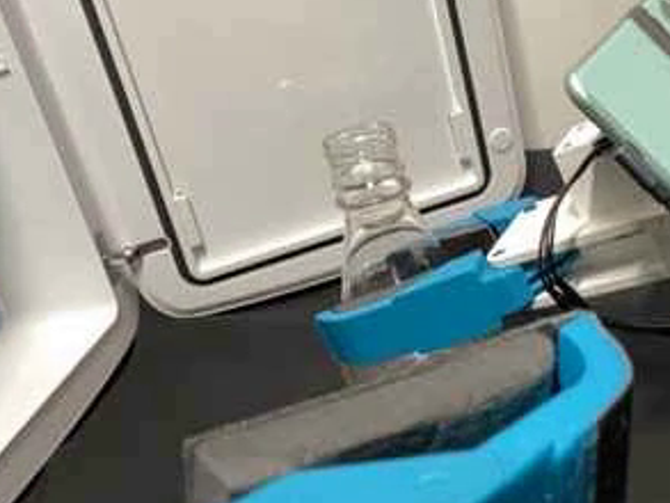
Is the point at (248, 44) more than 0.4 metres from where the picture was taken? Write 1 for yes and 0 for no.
1
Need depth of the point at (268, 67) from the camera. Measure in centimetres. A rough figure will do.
Estimated at 62 centimetres.
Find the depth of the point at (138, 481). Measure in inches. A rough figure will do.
Roughly 20 inches from the viewpoint.
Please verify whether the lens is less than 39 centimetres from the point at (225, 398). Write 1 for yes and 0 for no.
0
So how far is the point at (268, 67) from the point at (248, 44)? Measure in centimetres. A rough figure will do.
About 2 centimetres apart.
